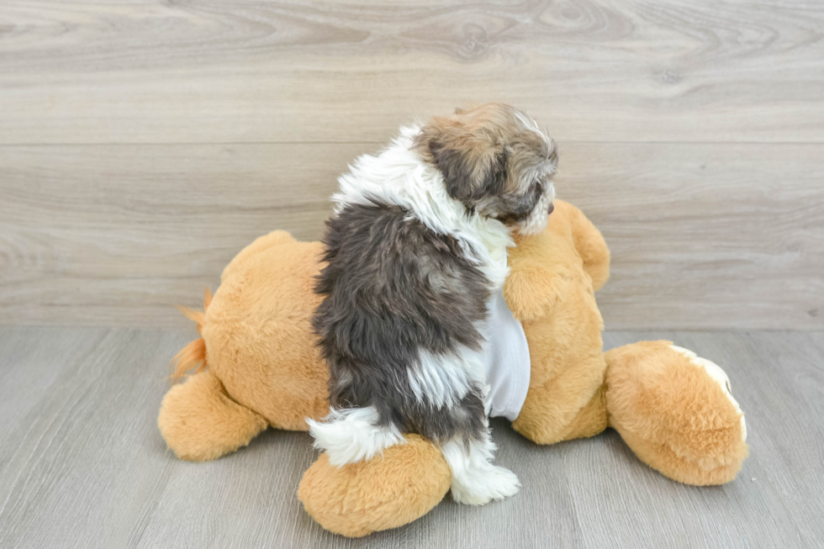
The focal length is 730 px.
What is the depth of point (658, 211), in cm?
78.9
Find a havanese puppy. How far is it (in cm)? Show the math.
Location: (426, 288)
Edge pixels: (393, 443), (467, 110)
Span in pixels = √((467 − 393)² + (443 − 110)²) = 341 px
Real span ≈ 26.0 cm
Depth = focal length × real span ÷ span in pixels = 730 × 26.0 ÷ 341 = 55.7 cm
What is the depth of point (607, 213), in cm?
78.9
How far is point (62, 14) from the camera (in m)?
0.74
